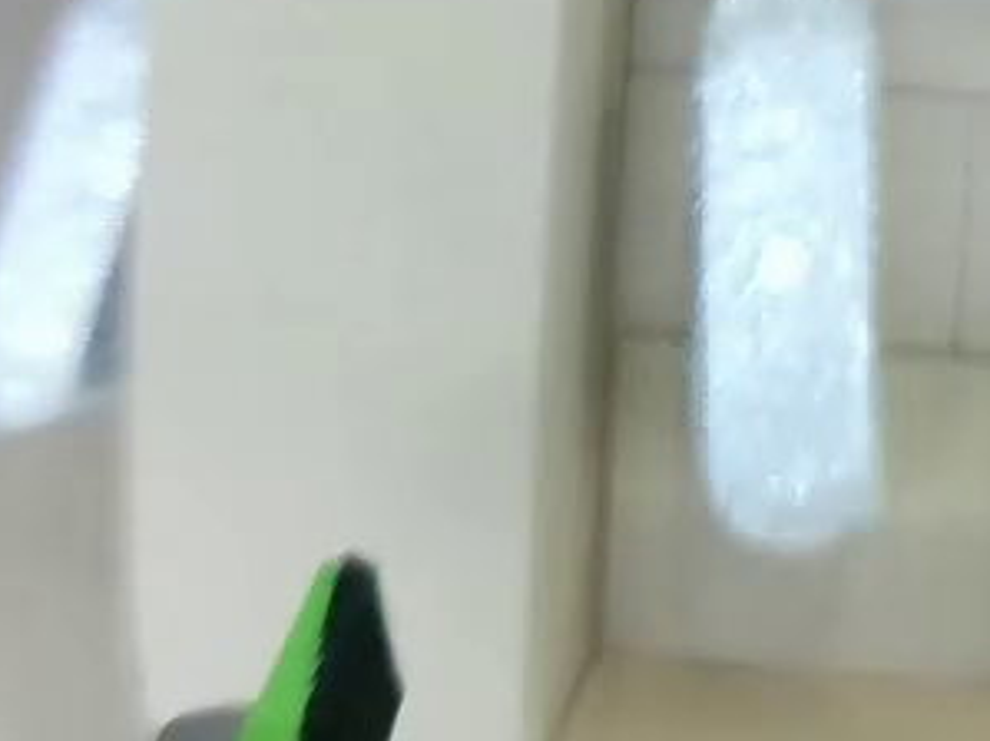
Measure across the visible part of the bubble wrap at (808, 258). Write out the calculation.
Physical size: about 4.9 cm
Edges: (700, 258), (872, 258)
Size in the image = 872 - 700 = 172 px
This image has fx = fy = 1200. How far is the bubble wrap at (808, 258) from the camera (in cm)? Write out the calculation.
Distance from the camera = focal length * physical size / size in the image = 1200 * 4.9 / 172 = 34.2 cm
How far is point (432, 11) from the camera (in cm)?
31.5
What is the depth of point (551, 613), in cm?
35.1
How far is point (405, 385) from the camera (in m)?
0.320
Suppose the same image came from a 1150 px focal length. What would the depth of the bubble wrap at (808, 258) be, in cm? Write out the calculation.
Distance from the camera = focal length * physical size / size in the image = 1150 * 4.9 / 172 = 32.8 cm
